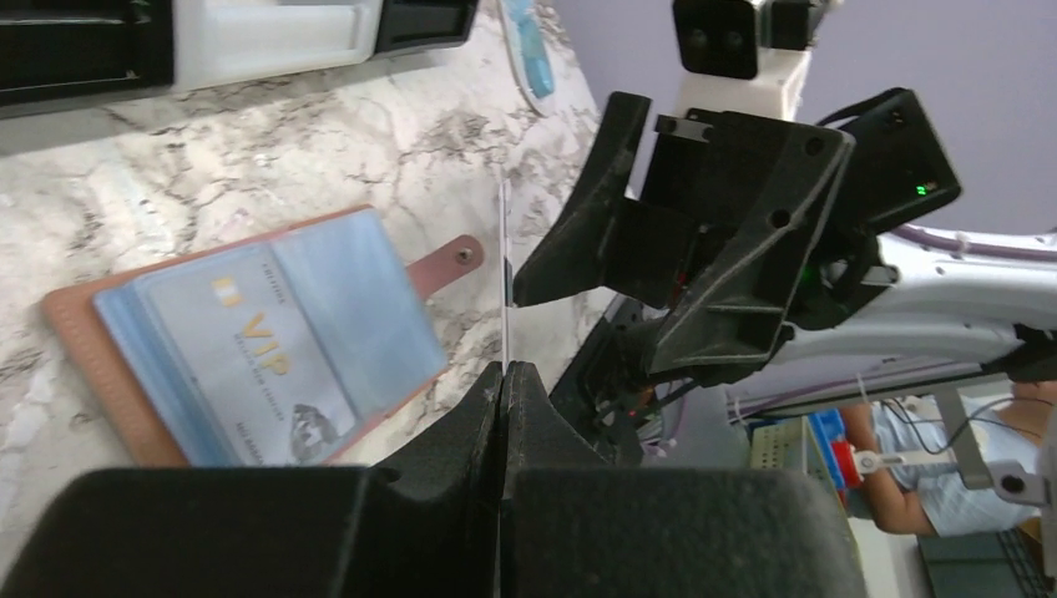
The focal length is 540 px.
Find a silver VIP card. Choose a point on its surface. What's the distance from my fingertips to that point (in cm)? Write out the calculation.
Where the fingertips would meet: at (507, 373), depth: about 14.9 cm
Silver VIP card: at (232, 323), depth: about 20.8 cm
Forward = object depth - fingertip depth = 20.8 - 14.9 = 5.9 cm
Right of the fingertips: about -10.9 cm
Down from the fingertips: about -1.2 cm
Distance = sqrt(forward^2 + right^2 + down^2) = sqrt(5.9^2 + (-10.9)^2 + (-1.2)^2) = 12.5 cm
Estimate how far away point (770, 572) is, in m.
0.03
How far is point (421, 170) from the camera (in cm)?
35.6
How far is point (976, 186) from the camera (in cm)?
60.1
